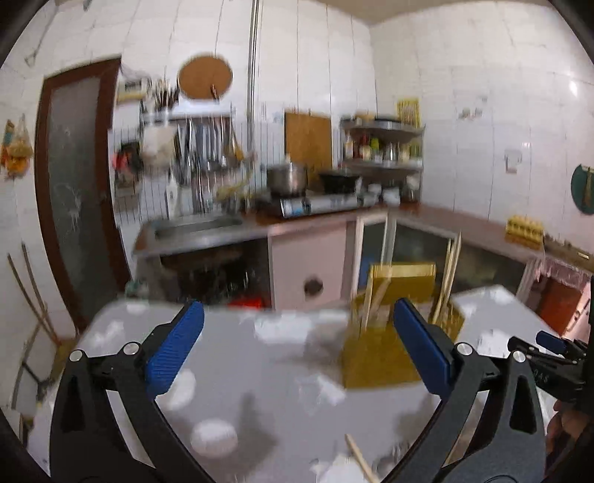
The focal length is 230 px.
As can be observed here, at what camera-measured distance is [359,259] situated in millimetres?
1466

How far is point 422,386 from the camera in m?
0.257

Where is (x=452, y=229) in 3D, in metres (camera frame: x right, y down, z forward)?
(0.895, -0.044, 1.106)

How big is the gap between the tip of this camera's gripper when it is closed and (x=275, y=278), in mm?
1066

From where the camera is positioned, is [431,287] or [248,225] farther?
[248,225]

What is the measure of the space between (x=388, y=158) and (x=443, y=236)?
2.804 feet

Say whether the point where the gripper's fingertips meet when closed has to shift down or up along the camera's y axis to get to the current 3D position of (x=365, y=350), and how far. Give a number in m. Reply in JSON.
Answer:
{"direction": "down", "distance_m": 0.100}

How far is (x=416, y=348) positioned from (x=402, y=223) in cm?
149.5

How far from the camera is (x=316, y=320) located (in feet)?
1.391

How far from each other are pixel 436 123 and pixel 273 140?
1.376 meters

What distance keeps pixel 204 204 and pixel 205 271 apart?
0.415 m

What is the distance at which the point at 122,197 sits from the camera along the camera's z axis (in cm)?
109.1

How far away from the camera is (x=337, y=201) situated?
131.5cm

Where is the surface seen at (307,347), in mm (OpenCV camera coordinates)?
(17, 189, 359)

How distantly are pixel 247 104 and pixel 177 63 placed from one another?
1.937 feet

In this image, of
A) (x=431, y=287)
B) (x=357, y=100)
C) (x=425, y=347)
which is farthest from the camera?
(x=357, y=100)

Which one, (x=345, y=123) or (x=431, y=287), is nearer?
(x=431, y=287)

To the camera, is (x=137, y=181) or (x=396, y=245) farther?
(x=396, y=245)

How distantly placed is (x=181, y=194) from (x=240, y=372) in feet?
4.117

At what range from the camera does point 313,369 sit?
31.4 cm

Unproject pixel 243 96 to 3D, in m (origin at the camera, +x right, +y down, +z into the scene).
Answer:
(-0.361, -0.952, 1.318)

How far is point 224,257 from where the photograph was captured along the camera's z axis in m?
1.052

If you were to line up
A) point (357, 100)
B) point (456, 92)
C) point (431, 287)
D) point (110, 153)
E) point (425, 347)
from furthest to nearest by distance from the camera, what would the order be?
point (357, 100) → point (456, 92) → point (110, 153) → point (431, 287) → point (425, 347)

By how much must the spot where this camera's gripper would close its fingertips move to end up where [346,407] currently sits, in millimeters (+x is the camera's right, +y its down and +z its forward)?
(67, 198, 115)

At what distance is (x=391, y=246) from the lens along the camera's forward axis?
60.37 inches

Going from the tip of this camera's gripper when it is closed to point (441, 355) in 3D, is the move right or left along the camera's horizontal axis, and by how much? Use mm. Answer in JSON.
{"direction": "right", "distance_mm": 52}

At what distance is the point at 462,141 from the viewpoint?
4.455ft
